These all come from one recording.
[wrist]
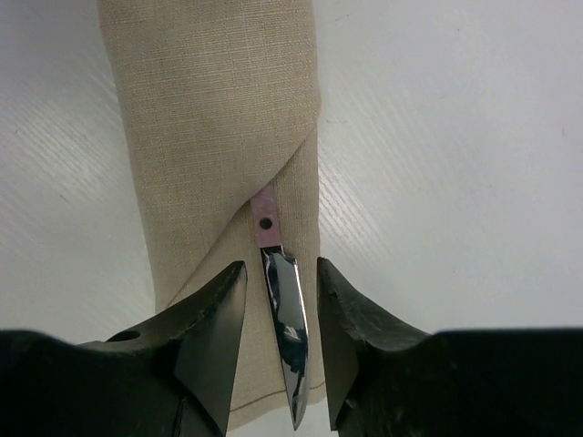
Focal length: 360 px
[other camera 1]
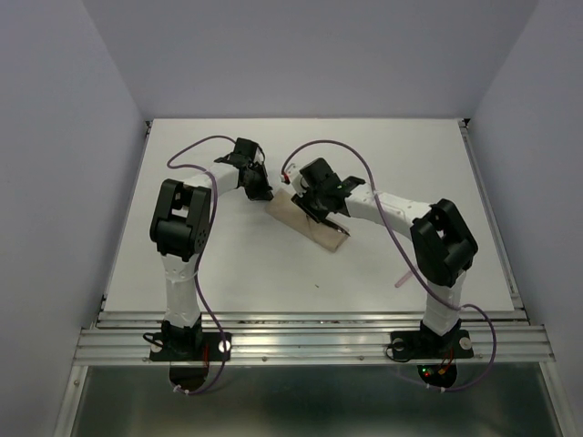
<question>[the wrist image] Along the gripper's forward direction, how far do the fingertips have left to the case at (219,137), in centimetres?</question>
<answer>4.9</answer>
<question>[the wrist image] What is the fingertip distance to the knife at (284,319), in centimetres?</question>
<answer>5.7</answer>
